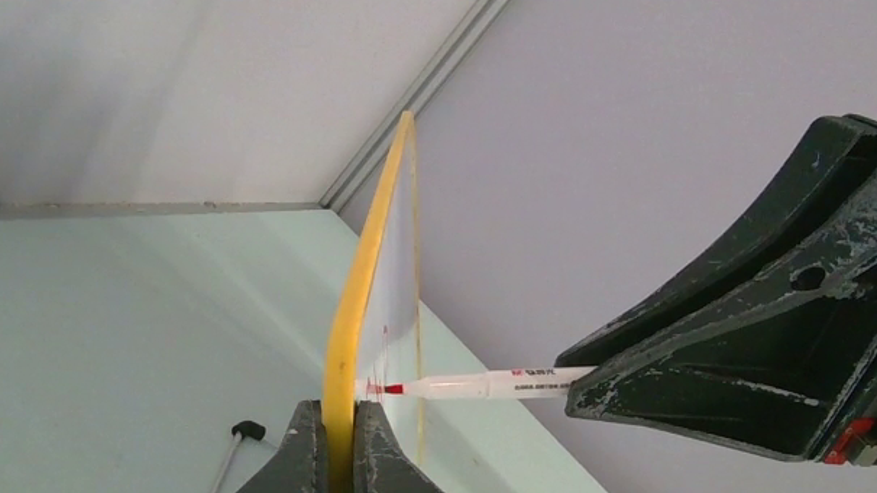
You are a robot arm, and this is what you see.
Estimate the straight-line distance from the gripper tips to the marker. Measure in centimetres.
9.6
